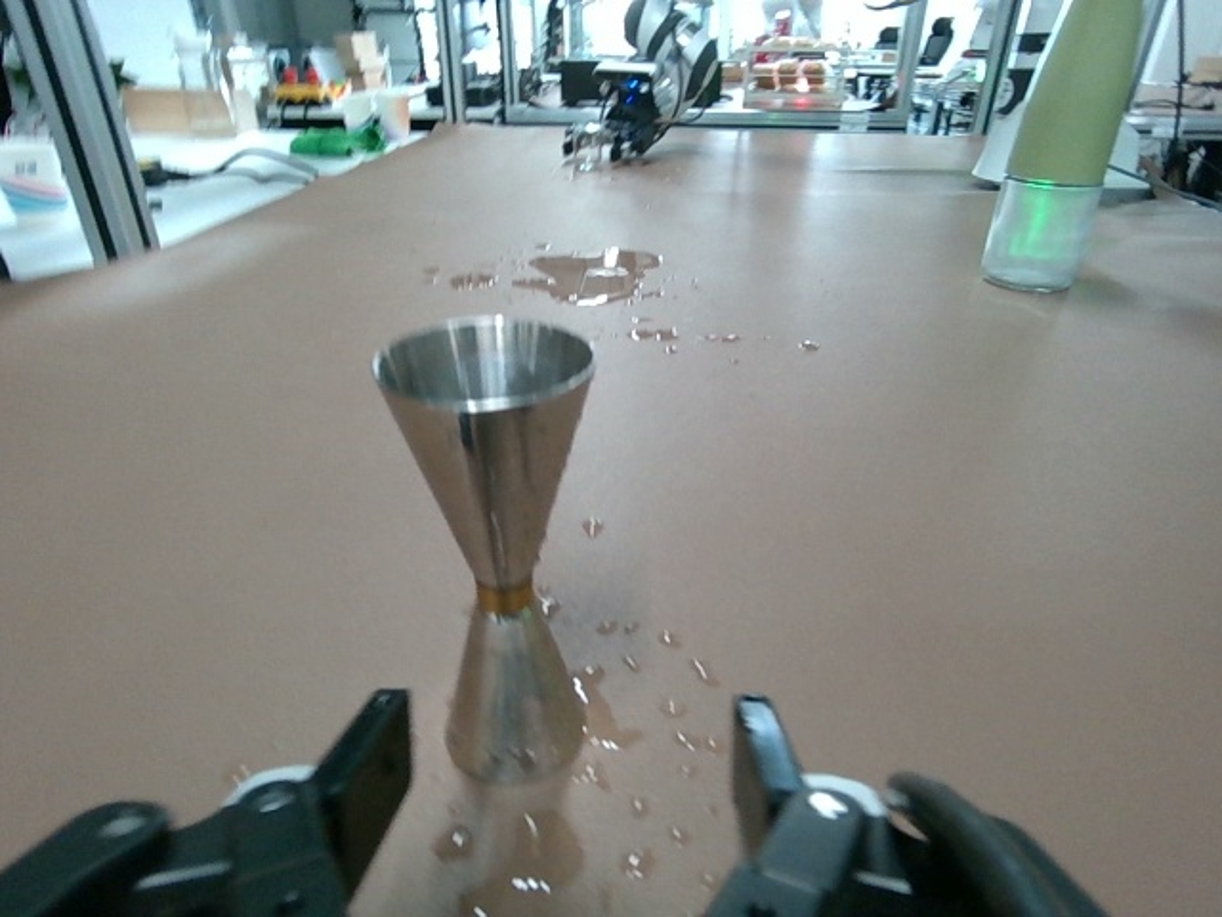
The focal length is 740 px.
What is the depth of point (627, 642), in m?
0.25
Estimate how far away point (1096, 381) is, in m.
0.45
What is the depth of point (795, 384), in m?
0.44
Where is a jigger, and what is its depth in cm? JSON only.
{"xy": [493, 547], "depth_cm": 17.3}
